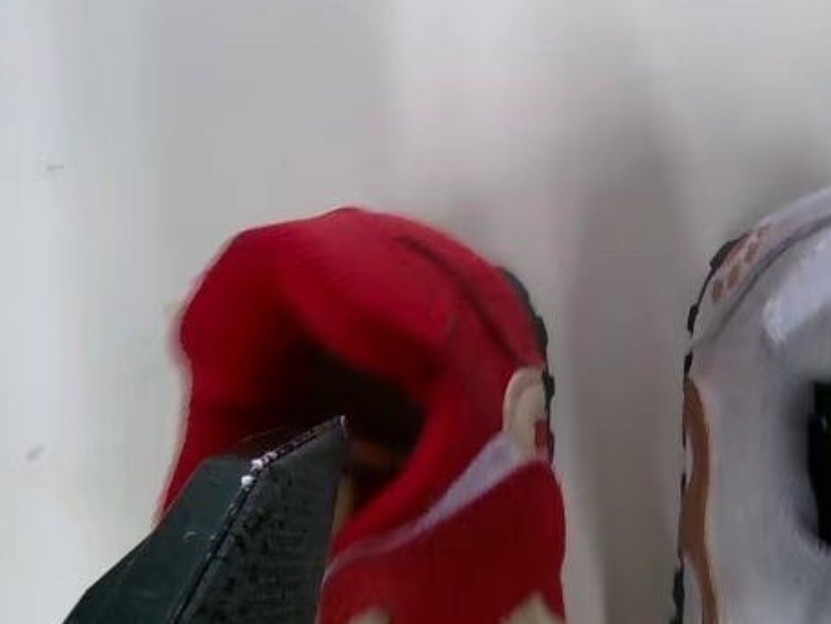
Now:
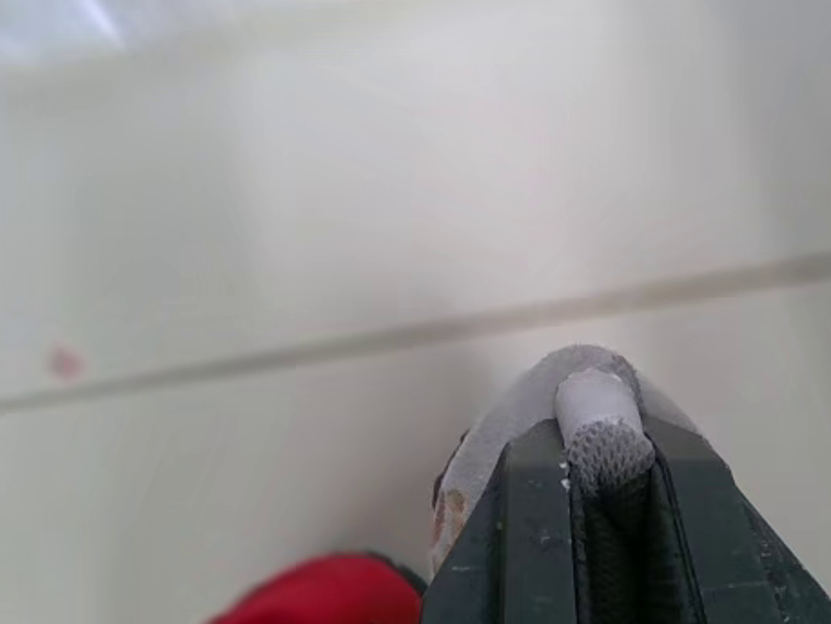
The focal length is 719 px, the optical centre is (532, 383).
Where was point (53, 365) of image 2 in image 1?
out of view
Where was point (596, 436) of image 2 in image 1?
moved
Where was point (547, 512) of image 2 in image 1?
on the gripper
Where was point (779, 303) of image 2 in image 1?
out of view
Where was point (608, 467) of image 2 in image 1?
moved
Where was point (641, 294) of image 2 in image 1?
out of view
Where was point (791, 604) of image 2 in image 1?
on the gripper
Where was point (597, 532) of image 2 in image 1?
on the gripper
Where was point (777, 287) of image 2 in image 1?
out of view
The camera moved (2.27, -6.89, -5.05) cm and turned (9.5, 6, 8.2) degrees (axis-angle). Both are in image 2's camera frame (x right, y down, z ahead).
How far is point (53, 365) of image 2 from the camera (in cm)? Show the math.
In image 1: out of view, so can't triangulate
Depth ≈ 23.3 cm
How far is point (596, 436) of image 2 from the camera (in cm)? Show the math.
In image 1: it moved, so can't triangulate
Depth ≈ 7.9 cm
